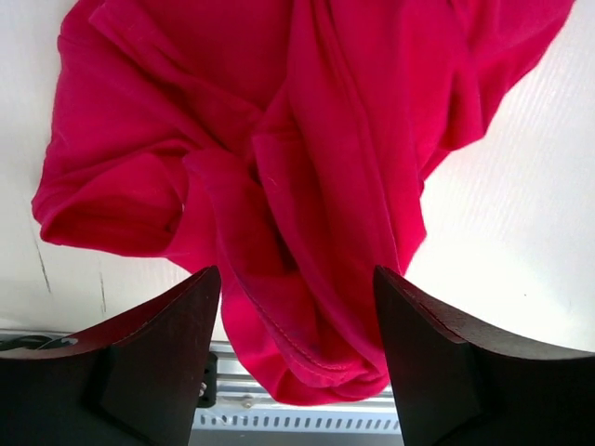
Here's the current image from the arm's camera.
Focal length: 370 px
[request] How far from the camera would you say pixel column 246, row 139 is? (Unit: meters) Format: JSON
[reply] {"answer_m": 0.20}
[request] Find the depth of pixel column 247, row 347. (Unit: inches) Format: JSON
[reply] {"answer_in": 8}
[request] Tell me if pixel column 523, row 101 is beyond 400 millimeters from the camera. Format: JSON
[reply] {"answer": false}
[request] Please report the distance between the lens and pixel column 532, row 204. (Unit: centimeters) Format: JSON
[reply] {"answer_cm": 26}
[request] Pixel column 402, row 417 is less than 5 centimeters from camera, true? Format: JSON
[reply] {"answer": false}
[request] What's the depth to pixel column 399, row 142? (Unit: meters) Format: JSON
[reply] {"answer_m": 0.17}
